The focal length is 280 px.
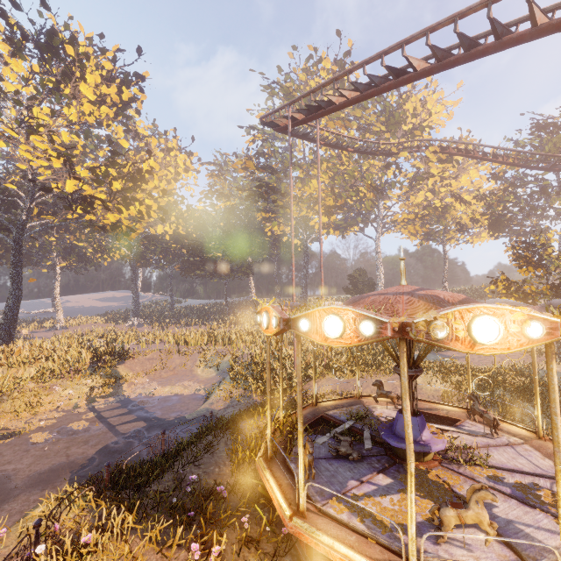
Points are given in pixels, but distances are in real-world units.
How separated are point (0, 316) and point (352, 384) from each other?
74408 millimetres

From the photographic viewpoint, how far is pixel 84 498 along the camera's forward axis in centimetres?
736

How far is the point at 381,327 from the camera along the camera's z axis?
13.4 feet

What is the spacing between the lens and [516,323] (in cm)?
367

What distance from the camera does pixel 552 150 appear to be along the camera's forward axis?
25.6 metres

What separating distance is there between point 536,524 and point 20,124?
30955 mm

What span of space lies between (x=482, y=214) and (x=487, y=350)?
36120 millimetres

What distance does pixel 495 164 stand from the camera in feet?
99.9

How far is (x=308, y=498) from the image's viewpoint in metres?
5.76

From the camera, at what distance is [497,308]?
3717mm

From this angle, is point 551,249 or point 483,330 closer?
point 483,330

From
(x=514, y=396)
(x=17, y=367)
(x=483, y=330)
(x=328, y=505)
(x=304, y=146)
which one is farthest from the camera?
(x=304, y=146)

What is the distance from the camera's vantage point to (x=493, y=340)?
3650 mm

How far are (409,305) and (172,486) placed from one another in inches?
303

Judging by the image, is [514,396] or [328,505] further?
[514,396]

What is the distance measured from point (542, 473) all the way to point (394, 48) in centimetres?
1385

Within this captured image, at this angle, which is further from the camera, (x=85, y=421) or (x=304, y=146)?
(x=304, y=146)

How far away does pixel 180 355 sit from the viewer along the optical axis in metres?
22.7

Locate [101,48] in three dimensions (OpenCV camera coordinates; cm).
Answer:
(-1704, -2205, 2667)

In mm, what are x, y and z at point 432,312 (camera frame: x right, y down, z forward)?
(2094, 440, 3861)

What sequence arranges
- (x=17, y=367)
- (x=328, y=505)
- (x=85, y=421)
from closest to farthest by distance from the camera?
(x=328, y=505), (x=85, y=421), (x=17, y=367)

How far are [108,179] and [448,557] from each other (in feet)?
107

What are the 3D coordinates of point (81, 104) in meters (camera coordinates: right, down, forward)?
(-19.44, -17.21, 27.47)
